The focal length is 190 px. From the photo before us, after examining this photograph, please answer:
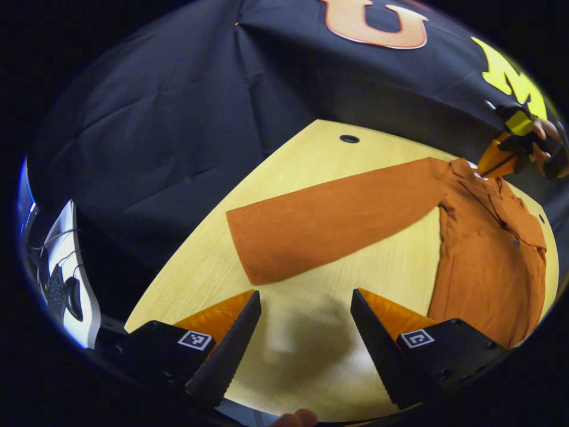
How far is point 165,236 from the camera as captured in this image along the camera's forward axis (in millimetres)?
667

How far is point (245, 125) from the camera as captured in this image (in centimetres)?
52.9

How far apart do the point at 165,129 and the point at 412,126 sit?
696 mm

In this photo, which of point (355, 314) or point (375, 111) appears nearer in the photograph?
point (355, 314)

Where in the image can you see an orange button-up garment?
(487,261)

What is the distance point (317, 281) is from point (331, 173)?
0.220 metres

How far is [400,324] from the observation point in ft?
0.246

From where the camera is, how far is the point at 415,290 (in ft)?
0.524

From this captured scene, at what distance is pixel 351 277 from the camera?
0.604 feet

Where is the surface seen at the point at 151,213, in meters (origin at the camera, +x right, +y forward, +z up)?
(-0.488, 0.567, 0.002)

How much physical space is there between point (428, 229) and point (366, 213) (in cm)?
10.3

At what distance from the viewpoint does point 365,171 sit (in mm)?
324

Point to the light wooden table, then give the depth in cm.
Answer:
(297, 160), 36.3 cm

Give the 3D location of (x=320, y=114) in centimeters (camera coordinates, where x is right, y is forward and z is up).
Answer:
(10.6, 52.2, 35.9)

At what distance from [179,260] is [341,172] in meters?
0.302

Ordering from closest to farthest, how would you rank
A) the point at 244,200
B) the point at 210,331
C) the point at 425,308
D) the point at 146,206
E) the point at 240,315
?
the point at 210,331, the point at 240,315, the point at 425,308, the point at 244,200, the point at 146,206

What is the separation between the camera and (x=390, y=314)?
89 mm

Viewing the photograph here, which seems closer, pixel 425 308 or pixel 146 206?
pixel 425 308

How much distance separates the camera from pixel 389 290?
0.167 m
